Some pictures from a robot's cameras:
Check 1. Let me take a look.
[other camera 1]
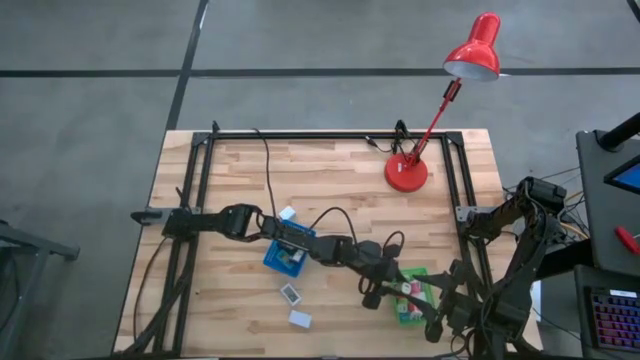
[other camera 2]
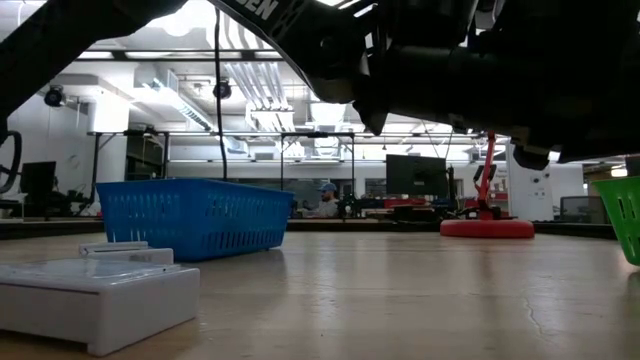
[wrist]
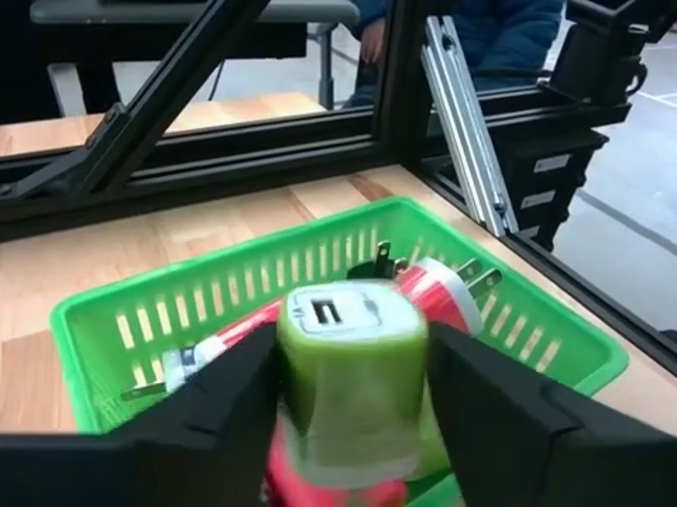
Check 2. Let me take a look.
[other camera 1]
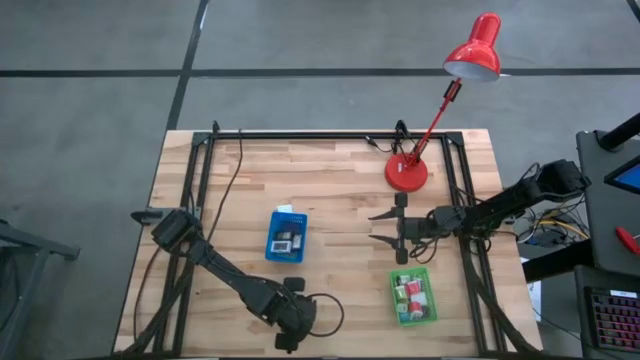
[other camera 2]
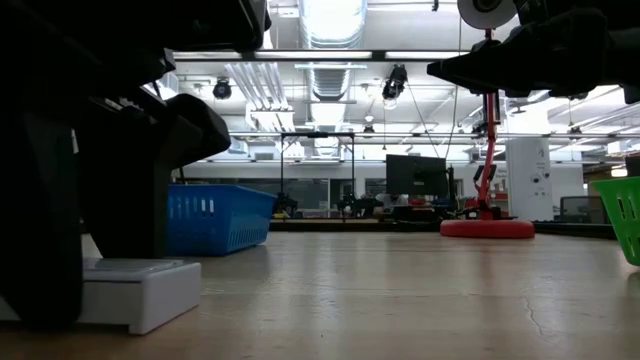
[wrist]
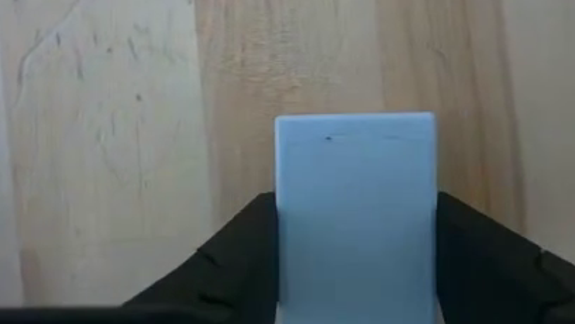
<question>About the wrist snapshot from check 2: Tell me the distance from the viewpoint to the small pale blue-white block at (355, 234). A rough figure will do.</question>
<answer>9 cm.</answer>
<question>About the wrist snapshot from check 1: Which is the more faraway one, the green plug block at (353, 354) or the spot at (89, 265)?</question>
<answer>The spot at (89, 265).</answer>
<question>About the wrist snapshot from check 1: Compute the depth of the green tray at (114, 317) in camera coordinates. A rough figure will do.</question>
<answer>15 cm.</answer>
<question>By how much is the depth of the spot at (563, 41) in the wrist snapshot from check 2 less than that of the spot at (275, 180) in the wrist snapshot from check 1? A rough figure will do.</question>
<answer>21 cm.</answer>
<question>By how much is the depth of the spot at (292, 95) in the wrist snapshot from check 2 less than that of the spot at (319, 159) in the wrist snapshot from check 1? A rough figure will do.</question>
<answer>22 cm.</answer>
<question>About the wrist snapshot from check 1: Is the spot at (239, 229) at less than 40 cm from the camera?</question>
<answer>Yes.</answer>
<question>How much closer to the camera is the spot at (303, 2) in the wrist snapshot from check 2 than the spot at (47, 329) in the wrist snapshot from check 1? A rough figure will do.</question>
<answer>10 cm.</answer>
